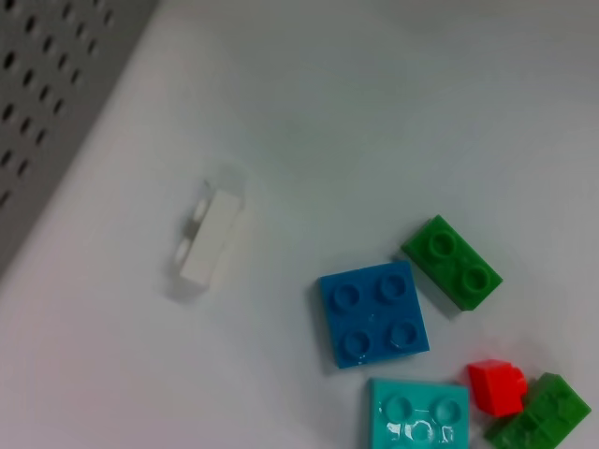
### the depth at the white block seen at <208, 238>, in m? No need to be exact. Leave out the unit.
0.20

### Measure how far the blue block seen at <374, 313> and the white block seen at <208, 238> are from each other. Use m. No need to be exact. Leave out the unit.
0.06

### Checking: how far is the blue block seen at <374, 313> from my camera right now, in m? No need to be exact. Leave out the unit.
0.19

